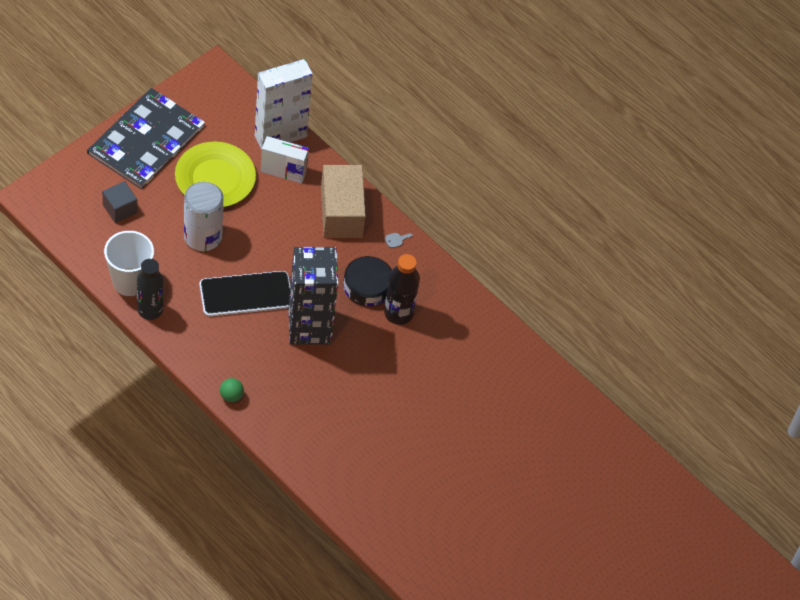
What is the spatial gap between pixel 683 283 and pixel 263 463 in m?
1.456

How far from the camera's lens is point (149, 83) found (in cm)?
505.0

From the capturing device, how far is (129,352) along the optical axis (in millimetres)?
4677

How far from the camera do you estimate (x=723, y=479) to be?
4640 mm

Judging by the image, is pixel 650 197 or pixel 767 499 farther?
pixel 650 197

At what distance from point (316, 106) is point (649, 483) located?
1.595 meters

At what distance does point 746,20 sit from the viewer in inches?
208.69

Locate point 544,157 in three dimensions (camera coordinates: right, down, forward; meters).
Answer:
(0.318, -0.314, 5.037)

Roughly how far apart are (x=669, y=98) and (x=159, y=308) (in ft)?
5.668

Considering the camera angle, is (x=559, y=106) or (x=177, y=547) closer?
(x=177, y=547)

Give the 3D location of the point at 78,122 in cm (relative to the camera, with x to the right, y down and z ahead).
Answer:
(-70.0, -38.6, 497.6)

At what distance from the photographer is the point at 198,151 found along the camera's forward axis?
13.239ft

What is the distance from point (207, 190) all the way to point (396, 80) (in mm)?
1332

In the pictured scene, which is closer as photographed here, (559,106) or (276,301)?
(276,301)

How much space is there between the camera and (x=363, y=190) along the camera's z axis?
3.953 meters

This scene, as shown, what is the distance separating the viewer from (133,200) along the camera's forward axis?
3929mm

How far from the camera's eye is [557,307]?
482.8cm
